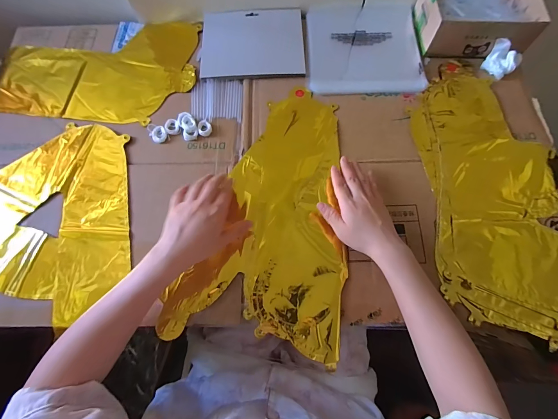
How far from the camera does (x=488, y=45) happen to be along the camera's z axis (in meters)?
0.521

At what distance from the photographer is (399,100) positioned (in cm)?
51.7

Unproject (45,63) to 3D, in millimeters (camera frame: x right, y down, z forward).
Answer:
(-452, -283, 561)

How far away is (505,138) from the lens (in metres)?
0.474

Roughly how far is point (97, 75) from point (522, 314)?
807 mm

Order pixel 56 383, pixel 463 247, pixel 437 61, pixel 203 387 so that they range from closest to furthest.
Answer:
pixel 56 383, pixel 463 247, pixel 203 387, pixel 437 61

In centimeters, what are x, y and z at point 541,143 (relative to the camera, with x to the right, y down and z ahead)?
(43.1, -10.9, 47.6)

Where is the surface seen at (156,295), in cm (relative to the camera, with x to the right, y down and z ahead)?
(-15.2, 10.7, 36.0)

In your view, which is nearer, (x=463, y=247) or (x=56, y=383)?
(x=56, y=383)

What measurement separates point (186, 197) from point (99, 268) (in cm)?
18.1

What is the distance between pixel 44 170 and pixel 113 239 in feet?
0.612

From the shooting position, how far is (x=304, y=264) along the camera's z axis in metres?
0.431

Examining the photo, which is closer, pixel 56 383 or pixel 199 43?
pixel 56 383

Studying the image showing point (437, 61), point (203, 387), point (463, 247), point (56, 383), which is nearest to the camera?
point (56, 383)

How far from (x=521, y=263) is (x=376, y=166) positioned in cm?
25.1

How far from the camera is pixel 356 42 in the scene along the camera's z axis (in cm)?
56.2

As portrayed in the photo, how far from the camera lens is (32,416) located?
274 mm

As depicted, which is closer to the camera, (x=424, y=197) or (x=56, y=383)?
(x=56, y=383)

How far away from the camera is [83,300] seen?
419mm

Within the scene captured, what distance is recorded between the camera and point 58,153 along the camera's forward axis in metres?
0.493

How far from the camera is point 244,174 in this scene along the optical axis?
473mm

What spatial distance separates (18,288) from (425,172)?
0.646 meters

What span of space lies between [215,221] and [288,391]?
31.8cm
